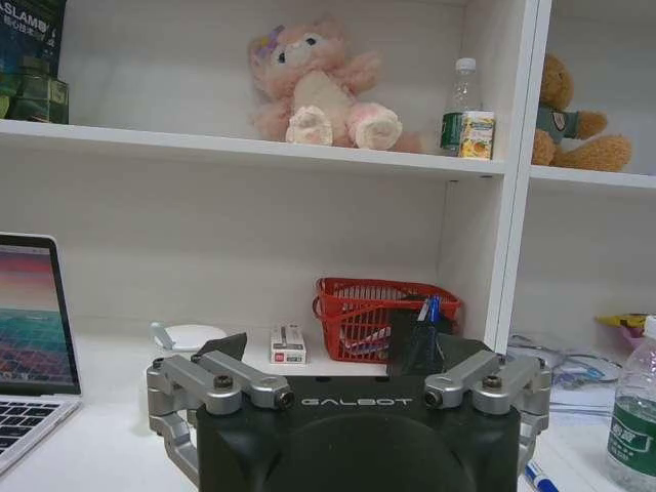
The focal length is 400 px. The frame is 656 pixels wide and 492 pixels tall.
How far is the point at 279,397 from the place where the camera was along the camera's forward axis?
0.120 m

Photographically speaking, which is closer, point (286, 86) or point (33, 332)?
point (33, 332)

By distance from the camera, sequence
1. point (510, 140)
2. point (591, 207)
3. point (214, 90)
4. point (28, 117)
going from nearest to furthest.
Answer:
point (510, 140) < point (28, 117) < point (214, 90) < point (591, 207)

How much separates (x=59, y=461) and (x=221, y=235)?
19.16 inches

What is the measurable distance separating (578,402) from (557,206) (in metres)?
0.433

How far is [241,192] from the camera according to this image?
798 millimetres

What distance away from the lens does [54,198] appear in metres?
0.782

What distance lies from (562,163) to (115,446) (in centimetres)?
76.9

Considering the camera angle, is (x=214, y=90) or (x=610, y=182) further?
(x=214, y=90)

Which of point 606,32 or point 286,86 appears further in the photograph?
point 606,32

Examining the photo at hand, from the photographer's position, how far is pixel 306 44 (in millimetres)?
674

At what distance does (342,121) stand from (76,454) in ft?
1.860

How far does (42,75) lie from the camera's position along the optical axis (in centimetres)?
65.1

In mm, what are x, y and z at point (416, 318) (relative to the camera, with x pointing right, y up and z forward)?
(148, -110, 638)

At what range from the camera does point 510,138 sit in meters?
0.583

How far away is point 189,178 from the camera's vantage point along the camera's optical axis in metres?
0.790

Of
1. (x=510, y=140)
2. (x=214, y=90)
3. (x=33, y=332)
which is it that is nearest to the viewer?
(x=33, y=332)

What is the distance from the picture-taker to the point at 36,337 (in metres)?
0.449

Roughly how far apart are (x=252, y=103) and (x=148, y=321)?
0.483 meters

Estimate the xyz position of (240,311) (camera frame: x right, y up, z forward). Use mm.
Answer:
(-170, -127, 823)

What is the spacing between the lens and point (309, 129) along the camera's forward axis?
23.79 inches

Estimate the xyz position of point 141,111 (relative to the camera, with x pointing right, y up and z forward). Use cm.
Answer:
(-35.0, 26.6, 77.0)

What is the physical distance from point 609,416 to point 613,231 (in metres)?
0.466
